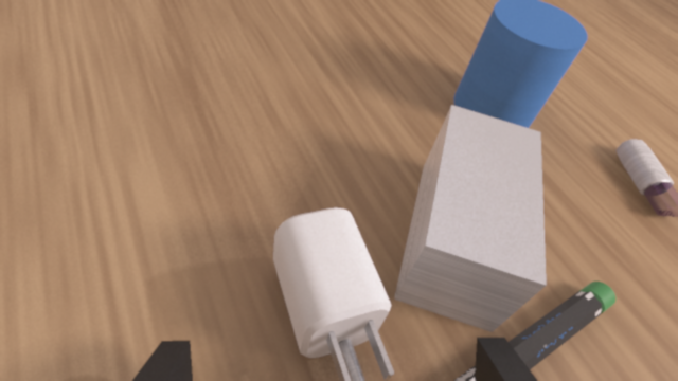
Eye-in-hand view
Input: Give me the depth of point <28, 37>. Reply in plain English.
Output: 22.6 cm.
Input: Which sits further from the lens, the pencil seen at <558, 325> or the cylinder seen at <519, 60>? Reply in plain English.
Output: The cylinder is farther.
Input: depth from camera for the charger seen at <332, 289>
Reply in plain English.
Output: Roughly 12.5 cm from the viewpoint.
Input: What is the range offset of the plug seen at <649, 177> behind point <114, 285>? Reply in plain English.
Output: About 6.5 cm further away.
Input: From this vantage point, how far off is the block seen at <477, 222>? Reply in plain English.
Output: Estimated at 14.2 cm.
